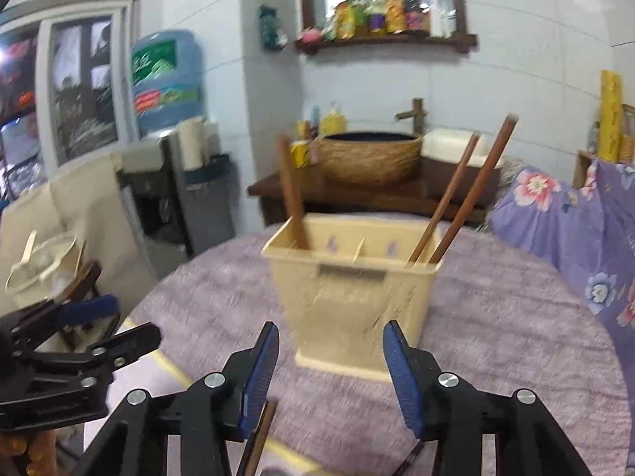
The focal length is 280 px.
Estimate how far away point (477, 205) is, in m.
0.67
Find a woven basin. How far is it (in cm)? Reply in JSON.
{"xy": [363, 158], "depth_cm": 77.0}
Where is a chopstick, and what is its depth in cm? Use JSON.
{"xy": [453, 186], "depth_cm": 22.6}
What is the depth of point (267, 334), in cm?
10.4
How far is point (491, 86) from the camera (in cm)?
80.9
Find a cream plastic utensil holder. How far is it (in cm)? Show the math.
Pixel: (338, 290)
Edges: (277, 292), (429, 303)
Size in the image = √((429 − 277)² + (303 − 292)²) = 152 px
Physical size ≈ 13.3 cm
Distance = focal length × physical size ÷ size in the image = 280 × 13.3 ÷ 152 = 24.5 cm
